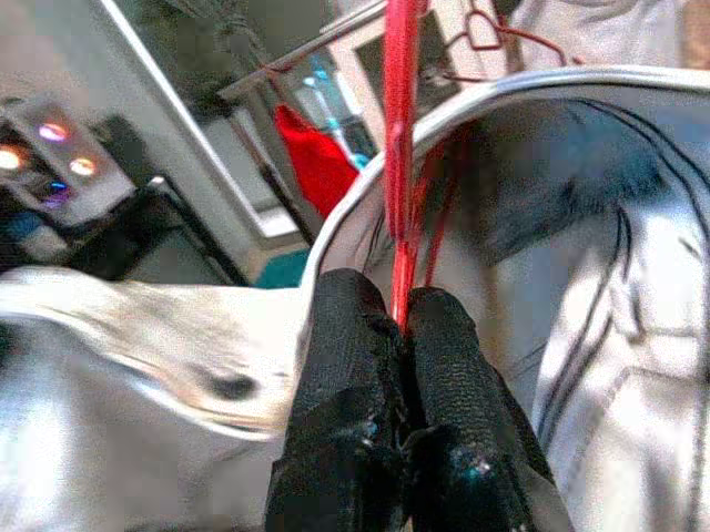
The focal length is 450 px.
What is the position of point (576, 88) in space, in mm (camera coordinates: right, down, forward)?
(52, -40, 102)

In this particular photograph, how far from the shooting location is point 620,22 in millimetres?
594

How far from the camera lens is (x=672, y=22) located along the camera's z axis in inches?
20.89

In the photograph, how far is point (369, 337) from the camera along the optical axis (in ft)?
0.24

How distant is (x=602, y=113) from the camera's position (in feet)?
0.38

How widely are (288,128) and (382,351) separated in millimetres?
863

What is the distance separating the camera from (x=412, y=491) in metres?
0.06

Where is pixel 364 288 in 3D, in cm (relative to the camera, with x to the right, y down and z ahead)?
(0.3, 0.5, 8.7)

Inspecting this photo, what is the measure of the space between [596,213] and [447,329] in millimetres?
92

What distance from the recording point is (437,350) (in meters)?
0.07

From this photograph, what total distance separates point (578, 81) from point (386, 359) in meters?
0.08

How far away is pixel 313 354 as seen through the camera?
0.226 feet

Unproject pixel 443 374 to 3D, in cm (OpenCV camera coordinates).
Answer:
(1.3, 1.6, 6.4)

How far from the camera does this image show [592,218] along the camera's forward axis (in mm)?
138

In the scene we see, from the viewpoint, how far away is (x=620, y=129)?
118 mm
